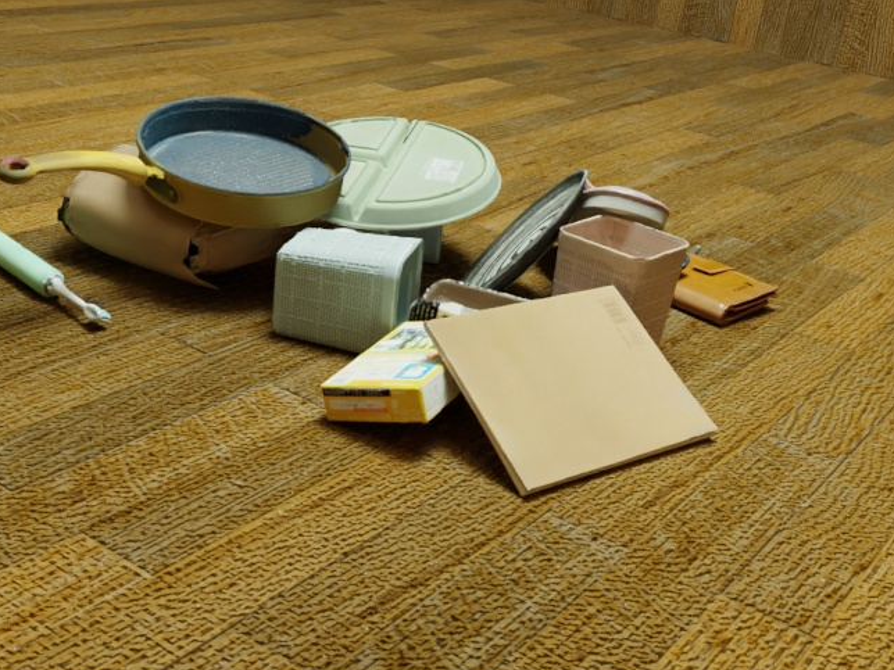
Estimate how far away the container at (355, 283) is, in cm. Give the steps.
Edges: (273, 288), (421, 288)
Real size ~ 12.8 cm
Size in the image = 421 - 273 = 148 px
Focal length ~ 1270 px
Depth = focal length * real size / size in the image = 1270 * 12.8 / 148 = 109.8 cm
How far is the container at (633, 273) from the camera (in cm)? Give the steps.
Edges: (555, 254), (674, 291)
Real size ~ 11.1 cm
Size in the image = sqrt((674 - 555)**2 + (291 - 254)**2) = 125 px
Depth = focal length * real size / size in the image = 1270 * 11.1 / 125 = 112.8 cm
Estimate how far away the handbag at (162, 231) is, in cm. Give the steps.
Edges: (63, 195), (271, 257)
Real size ~ 20.5 cm
Size in the image = sqrt((271 - 63)**2 + (257 - 195)**2) = 217 px
Depth = focal length * real size / size in the image = 1270 * 20.5 / 217 = 120.0 cm
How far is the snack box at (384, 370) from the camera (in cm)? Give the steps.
Edges: (320, 389), (458, 390)
Real size ~ 10.6 cm
Size in the image = sqrt((458 - 320)**2 + (390 - 389)**2) = 138 px
Depth = focal length * real size / size in the image = 1270 * 10.6 / 138 = 97.6 cm
